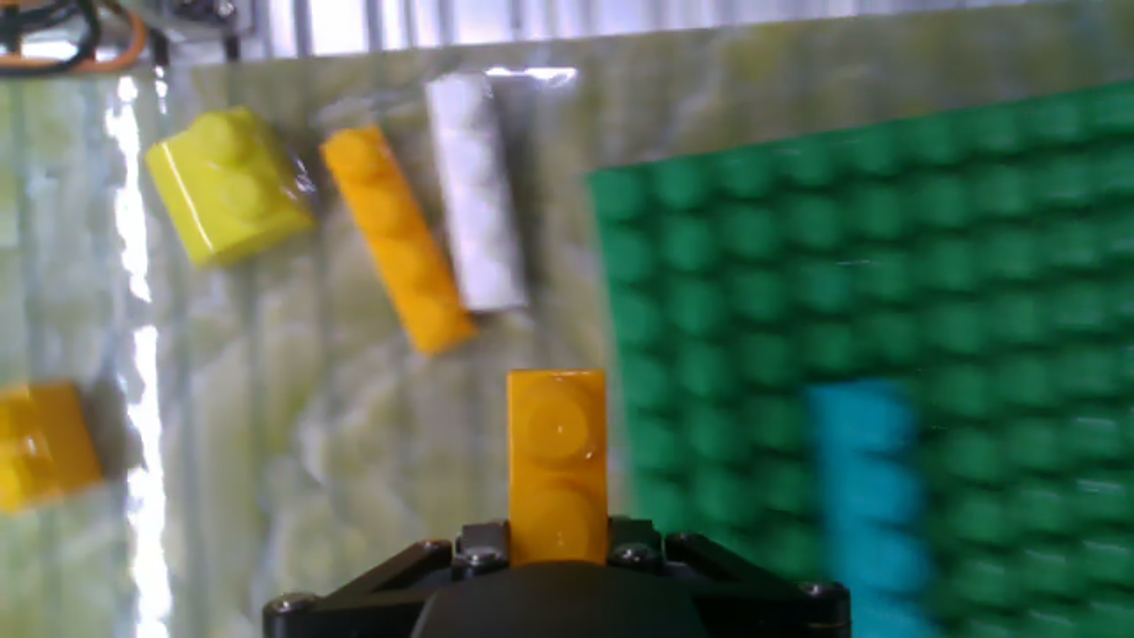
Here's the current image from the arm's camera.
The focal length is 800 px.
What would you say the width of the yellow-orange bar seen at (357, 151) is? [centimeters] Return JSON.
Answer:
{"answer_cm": 3.3}
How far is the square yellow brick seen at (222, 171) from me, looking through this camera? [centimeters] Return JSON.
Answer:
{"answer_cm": 40.2}
